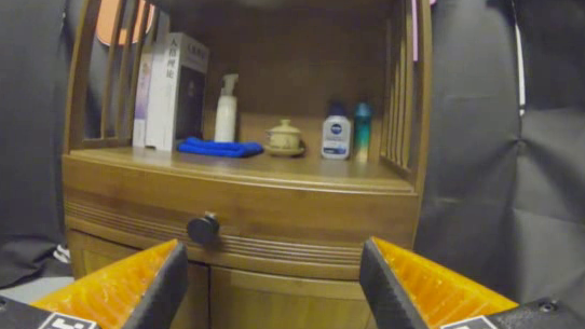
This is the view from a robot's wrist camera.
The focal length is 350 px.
Prompt: Give me the depth of the spot at (x=145, y=305). Answer in a sentence.
Response: The spot at (x=145, y=305) lies at roughly 9.9 cm from the camera.

Prompt: Give me the depth of the spot at (x=487, y=187). Answer in a sentence.
Response: The spot at (x=487, y=187) lies at roughly 91.5 cm from the camera.

Prompt: Give me the depth of the spot at (x=134, y=88). Answer in a sentence.
Response: The spot at (x=134, y=88) lies at roughly 66.1 cm from the camera.

Prompt: Give me the depth of the spot at (x=44, y=151). Answer in a sentence.
Response: The spot at (x=44, y=151) lies at roughly 118.2 cm from the camera.

Prompt: Give me the depth of the spot at (x=108, y=324). Answer in a sentence.
Response: The spot at (x=108, y=324) lies at roughly 8.3 cm from the camera.

Prompt: Give me the depth of the spot at (x=153, y=91). Answer in a sentence.
Response: The spot at (x=153, y=91) lies at roughly 65.3 cm from the camera.

